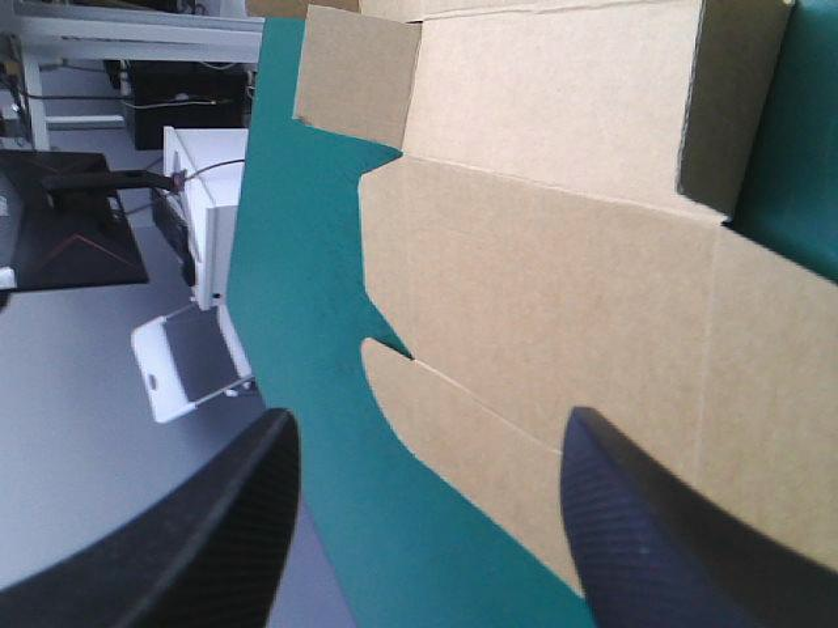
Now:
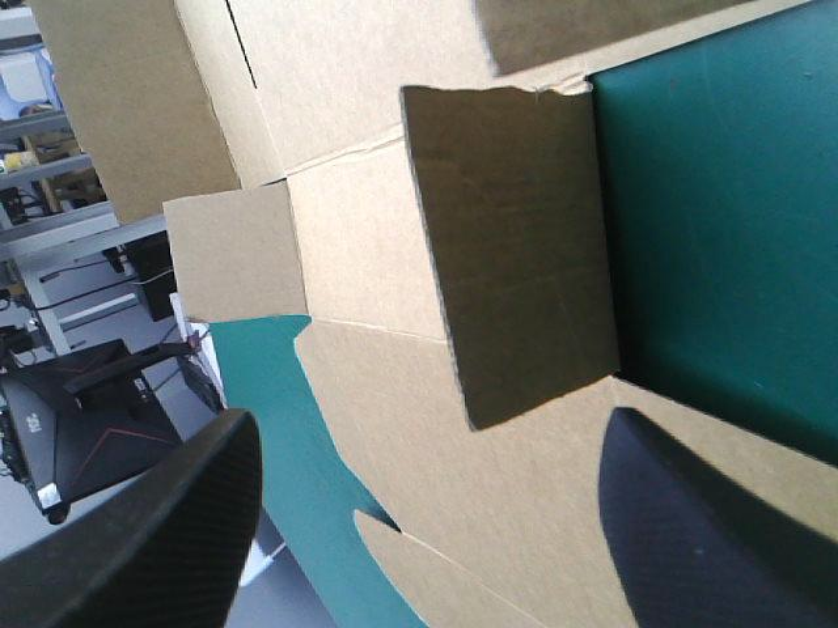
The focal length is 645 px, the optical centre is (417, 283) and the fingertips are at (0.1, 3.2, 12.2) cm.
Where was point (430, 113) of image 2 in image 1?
out of view
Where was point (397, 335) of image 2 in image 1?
[502, 178]
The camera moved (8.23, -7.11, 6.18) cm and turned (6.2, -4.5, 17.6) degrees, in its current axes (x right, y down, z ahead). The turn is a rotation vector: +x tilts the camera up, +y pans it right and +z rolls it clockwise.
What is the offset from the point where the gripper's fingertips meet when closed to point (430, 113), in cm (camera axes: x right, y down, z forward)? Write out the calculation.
In image 1: out of view, so can't triangulate
Depth ≈ 15.8 cm
Right of the camera = (x − centre x) × depth / focal length = (430 − 417) × 15.8 / 645 = 0.3 cm
Down from the camera = (y − centre y) × depth / focal length = (113 − 283) × 15.8 / 645 = -4.2 cm
Offset = (right, down, depth) − fingertips = (0.3, -4.2, 15.8) − (0.1, 3.2, 12.2) = (0.2, -7.4, 3.6) cm
Is that point where the fingertips would close? no
